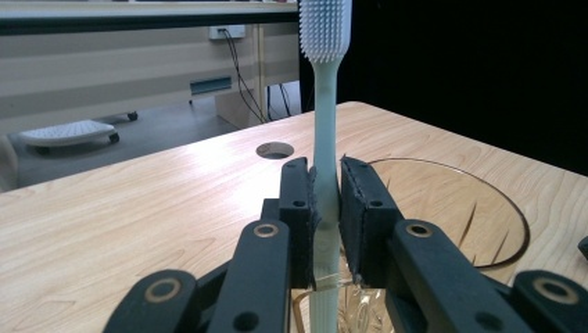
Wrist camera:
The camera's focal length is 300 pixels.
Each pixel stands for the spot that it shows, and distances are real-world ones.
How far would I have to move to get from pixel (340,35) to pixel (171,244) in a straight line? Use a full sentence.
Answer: Pixel (171,244) lies at a distance from pixel (340,35) of about 21.9 cm.
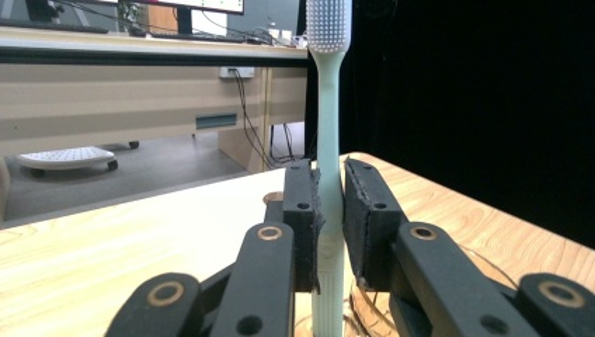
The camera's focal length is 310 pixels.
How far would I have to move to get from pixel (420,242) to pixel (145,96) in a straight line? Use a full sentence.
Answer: Pixel (145,96) lies at a distance from pixel (420,242) of about 144.3 cm.
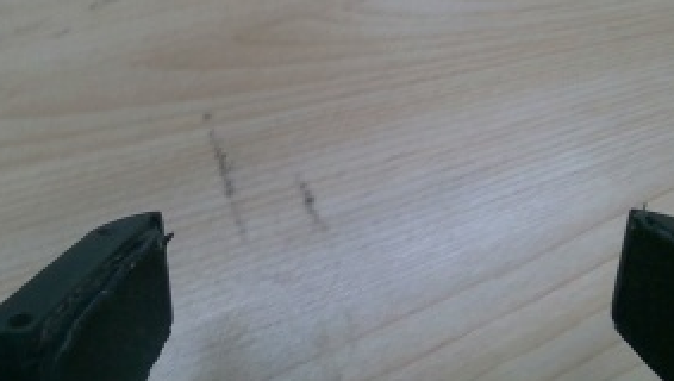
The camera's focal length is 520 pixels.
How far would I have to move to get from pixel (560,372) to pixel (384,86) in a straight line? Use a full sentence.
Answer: Pixel (384,86) lies at a distance from pixel (560,372) of about 10.0 cm.
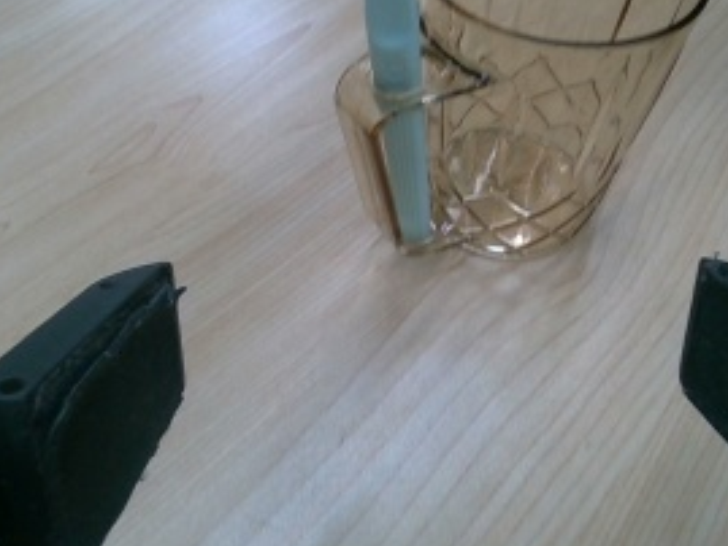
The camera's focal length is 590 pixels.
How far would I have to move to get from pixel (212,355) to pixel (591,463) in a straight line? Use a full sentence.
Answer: Pixel (591,463) lies at a distance from pixel (212,355) of about 12.9 cm.
